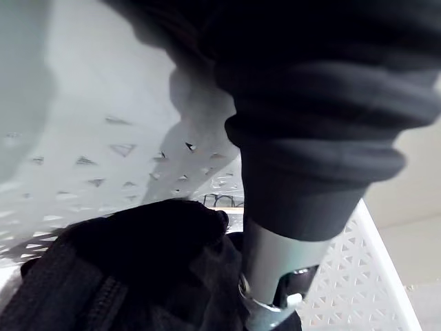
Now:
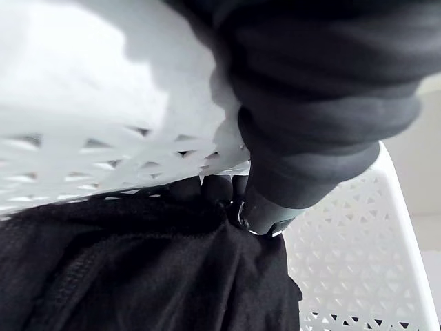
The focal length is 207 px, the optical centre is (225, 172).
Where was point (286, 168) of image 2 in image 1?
on the gripper
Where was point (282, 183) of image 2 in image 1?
on the gripper
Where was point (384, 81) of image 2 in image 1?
on the gripper
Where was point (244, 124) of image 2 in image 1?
on the gripper
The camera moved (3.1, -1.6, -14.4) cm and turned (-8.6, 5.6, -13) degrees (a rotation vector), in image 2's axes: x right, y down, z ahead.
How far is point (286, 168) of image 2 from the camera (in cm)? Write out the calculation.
Match in image 1: it moves with the camera, so can't triangulate
Depth ≈ 6.2 cm
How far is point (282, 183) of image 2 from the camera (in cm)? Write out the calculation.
Match in image 1: it moves with the camera, so can't triangulate
Depth ≈ 6.9 cm
